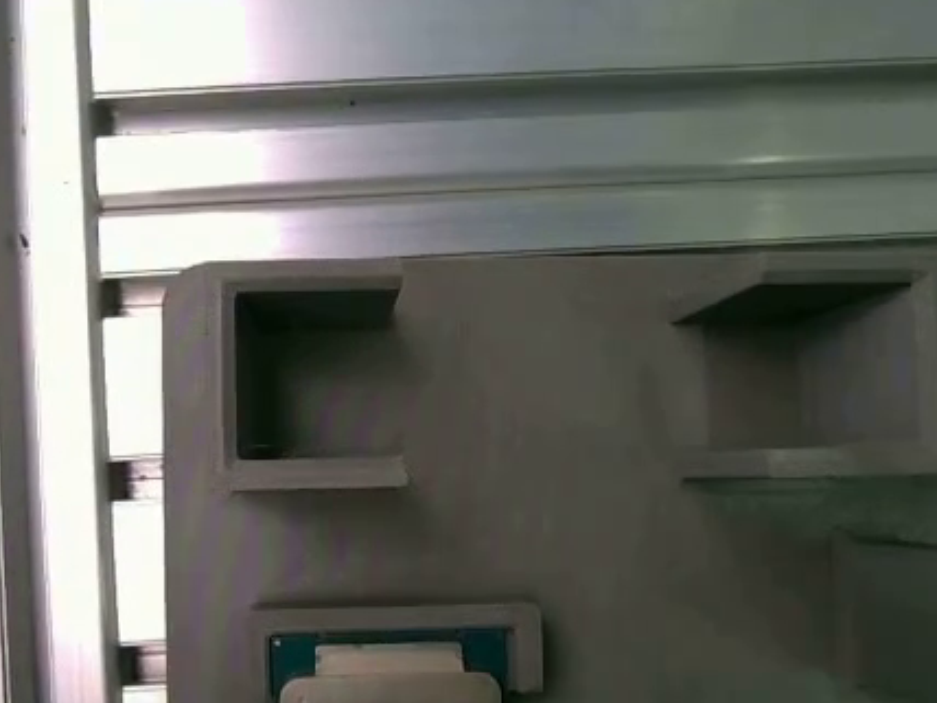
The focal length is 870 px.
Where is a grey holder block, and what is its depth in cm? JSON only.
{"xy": [819, 362], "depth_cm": 17.5}
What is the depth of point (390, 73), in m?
0.192
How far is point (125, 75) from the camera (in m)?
0.191
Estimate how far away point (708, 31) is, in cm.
19.3
